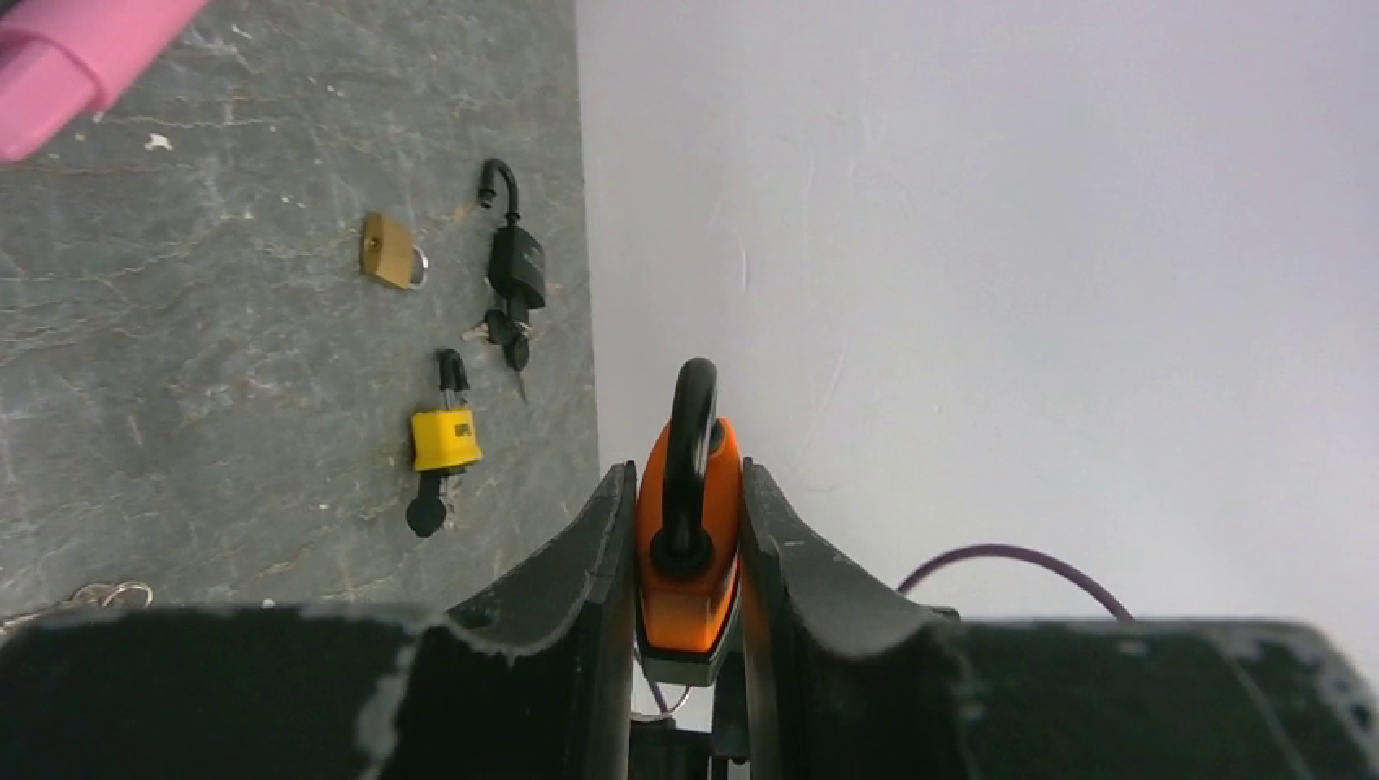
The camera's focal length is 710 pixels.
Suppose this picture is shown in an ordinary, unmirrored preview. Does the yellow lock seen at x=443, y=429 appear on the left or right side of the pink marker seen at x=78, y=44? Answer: Right
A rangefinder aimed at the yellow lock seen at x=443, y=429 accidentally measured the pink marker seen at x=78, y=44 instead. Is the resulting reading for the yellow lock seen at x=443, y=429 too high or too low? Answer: Too low
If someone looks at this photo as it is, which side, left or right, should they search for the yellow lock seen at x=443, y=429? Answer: Left
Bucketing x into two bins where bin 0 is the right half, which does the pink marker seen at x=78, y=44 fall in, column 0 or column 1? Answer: Column 1
